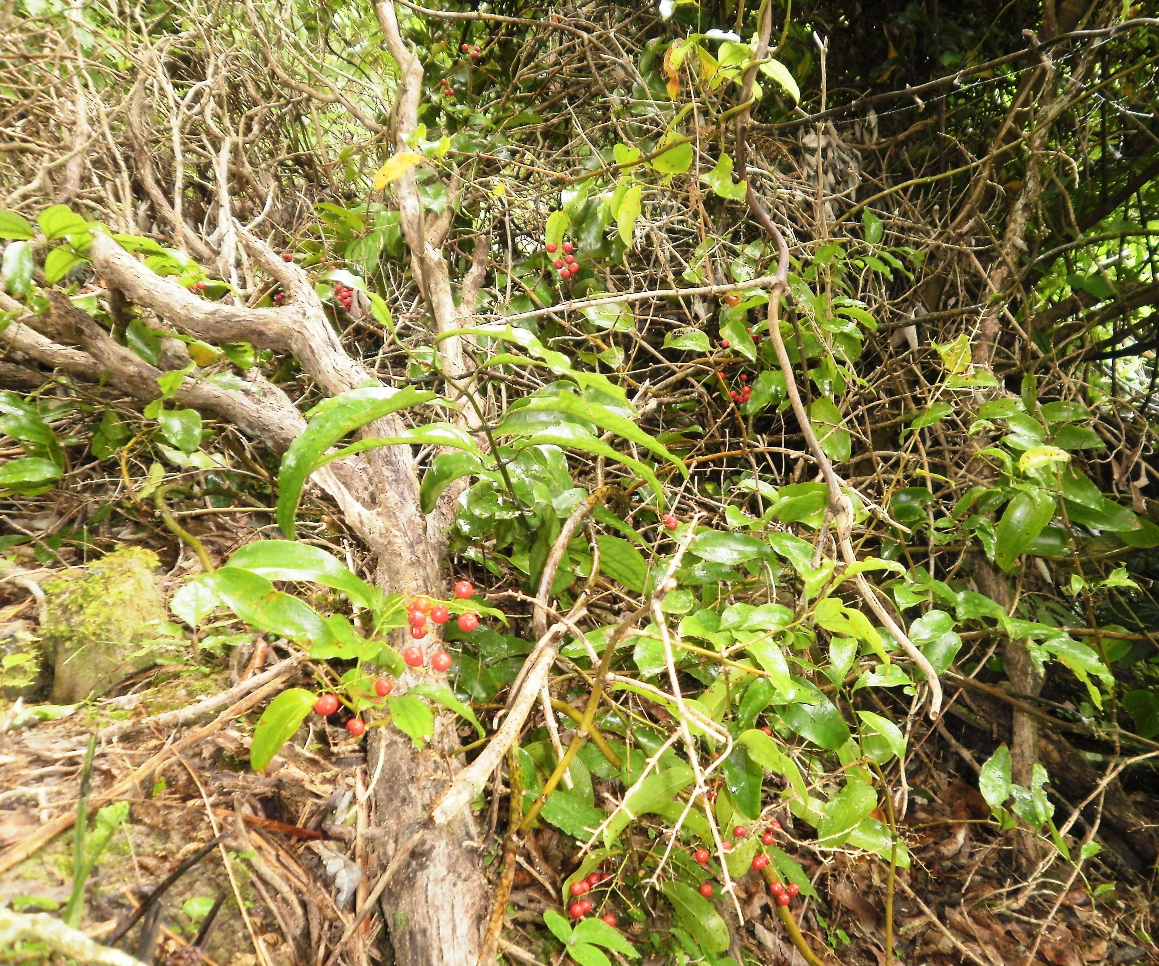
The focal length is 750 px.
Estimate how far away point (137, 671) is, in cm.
70.3
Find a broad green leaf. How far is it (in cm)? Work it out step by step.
Position in the image: (330, 434)
Opposite edges: (277, 502), (413, 386)
Apparent size = √((413 - 277)² + (502 - 386)²) = 179 px
Real size ≈ 12.0 cm
Distance = focal length × real size / apparent size = 750 × 12.0 / 179 = 50.3 cm
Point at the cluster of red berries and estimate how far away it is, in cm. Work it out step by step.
Position in the image: (441, 612)
Opposite edges: (408, 622), (473, 595)
Apparent size = √((473 - 408)² + (622 - 595)²) = 70 px
Real size ≈ 5.1 cm
Distance = focal length × real size / apparent size = 750 × 5.1 / 70 = 54.6 cm
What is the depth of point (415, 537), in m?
0.704
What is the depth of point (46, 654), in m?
0.680
